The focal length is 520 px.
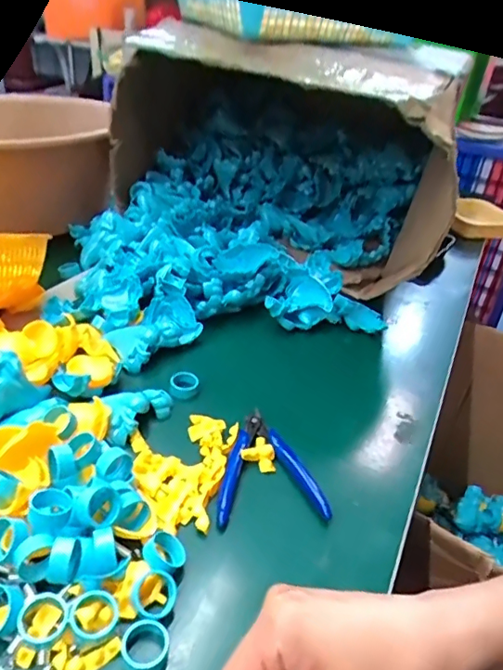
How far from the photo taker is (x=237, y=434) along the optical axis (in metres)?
0.421

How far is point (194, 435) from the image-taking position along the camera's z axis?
0.419 meters

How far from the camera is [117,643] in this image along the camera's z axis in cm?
28.2

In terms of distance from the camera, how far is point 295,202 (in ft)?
2.517

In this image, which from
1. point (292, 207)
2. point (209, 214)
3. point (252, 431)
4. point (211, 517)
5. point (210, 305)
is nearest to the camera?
point (211, 517)

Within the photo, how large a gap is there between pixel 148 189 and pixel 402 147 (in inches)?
13.45

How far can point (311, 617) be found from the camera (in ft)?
0.774

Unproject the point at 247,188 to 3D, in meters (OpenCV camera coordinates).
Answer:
(-0.006, -0.221, 0.782)

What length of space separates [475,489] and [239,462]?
68.4cm

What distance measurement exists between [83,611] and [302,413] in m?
0.372

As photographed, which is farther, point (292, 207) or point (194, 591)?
point (292, 207)

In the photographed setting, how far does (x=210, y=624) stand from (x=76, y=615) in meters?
0.076

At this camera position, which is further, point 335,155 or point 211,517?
point 335,155

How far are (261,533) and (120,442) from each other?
130mm

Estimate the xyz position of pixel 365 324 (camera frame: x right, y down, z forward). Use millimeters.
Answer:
(129, -12, 589)

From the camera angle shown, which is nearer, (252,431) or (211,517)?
(211,517)

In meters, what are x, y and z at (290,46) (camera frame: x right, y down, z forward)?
(0.048, -0.349, 0.627)

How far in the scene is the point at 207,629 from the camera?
0.300 m

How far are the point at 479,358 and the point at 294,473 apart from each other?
2.090 feet

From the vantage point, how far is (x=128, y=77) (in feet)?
2.019

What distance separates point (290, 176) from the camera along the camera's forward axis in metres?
0.767

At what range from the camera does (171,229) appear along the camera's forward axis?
2.064 feet

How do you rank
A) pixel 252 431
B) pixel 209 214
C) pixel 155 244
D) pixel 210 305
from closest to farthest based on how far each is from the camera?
1. pixel 252 431
2. pixel 210 305
3. pixel 155 244
4. pixel 209 214
